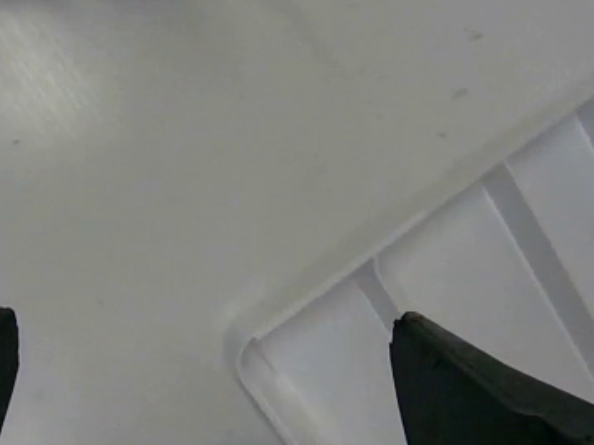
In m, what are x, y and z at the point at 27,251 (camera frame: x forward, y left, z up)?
(0.342, 0.148, -0.016)

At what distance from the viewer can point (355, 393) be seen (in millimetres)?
394

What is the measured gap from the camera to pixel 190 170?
0.37m

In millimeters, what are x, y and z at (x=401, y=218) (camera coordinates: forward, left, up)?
(403, -63, 2)

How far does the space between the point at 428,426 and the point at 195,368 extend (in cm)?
26.3

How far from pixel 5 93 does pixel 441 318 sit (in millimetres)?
287

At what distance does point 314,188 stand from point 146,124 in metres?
0.10

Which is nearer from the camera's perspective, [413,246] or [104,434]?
[104,434]

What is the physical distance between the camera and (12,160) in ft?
1.11

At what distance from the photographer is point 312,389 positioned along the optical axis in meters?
0.39

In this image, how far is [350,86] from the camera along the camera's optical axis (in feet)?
1.29

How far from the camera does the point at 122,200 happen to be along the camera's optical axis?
357 millimetres

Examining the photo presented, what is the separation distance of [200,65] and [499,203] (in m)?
0.20

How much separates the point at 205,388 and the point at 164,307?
0.05 m

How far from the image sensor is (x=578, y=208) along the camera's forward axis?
0.44 meters

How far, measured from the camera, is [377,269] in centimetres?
39.6

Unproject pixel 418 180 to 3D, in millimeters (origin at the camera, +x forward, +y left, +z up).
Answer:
(407, -73, 25)

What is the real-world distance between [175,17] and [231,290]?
0.16 m

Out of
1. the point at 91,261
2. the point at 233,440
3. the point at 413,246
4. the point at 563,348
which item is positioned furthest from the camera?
the point at 563,348

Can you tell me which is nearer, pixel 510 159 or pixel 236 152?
pixel 236 152

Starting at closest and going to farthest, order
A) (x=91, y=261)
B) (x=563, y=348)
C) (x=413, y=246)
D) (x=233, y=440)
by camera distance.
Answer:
(x=91, y=261)
(x=233, y=440)
(x=413, y=246)
(x=563, y=348)

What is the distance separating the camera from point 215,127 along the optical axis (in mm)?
371
